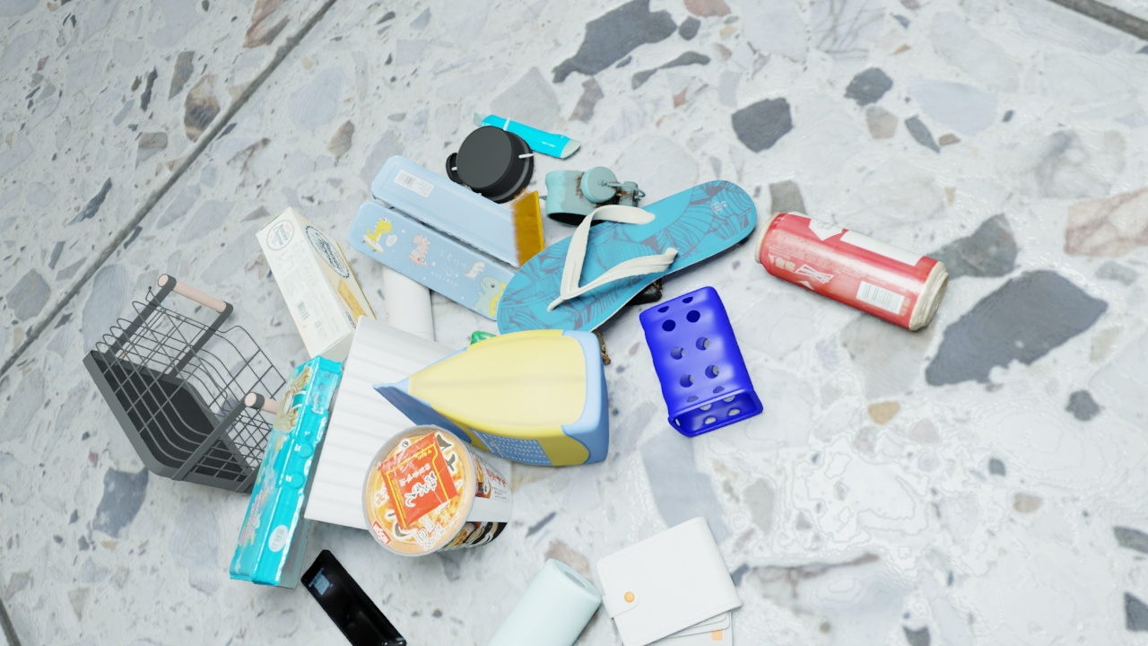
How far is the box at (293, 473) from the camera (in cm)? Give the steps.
Edge pixels: (311, 358), (262, 585)
True span across the view ≈ 24.6 cm
Span in pixels = √((311 - 262)² + (585 - 358)²) = 232 px
Focal length ≈ 820 px
Depth = focal length × true span / span in pixels = 820 × 24.6 / 232 = 86.9 cm
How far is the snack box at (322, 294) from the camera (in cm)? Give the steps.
Edge pixels: (275, 217), (346, 357)
True span across the view ≈ 18.7 cm
Span in pixels = √((346 - 275)² + (357 - 217)²) = 157 px
Depth = focal length × true span / span in pixels = 820 × 18.7 / 157 = 97.7 cm
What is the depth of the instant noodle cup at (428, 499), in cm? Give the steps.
Edge pixels: (362, 495), (511, 495)
True span across the view ≈ 15.1 cm
Span in pixels = 511 - 362 = 149 px
Depth = focal length × true span / span in pixels = 820 × 15.1 / 149 = 83.1 cm
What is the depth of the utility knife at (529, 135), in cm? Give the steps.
Edge pixels: (474, 120), (576, 152)
True span across the view ≈ 13.1 cm
Span in pixels = √((576 - 474)² + (152 - 120)²) = 107 px
Depth = focal length × true span / span in pixels = 820 × 13.1 / 107 = 100.4 cm
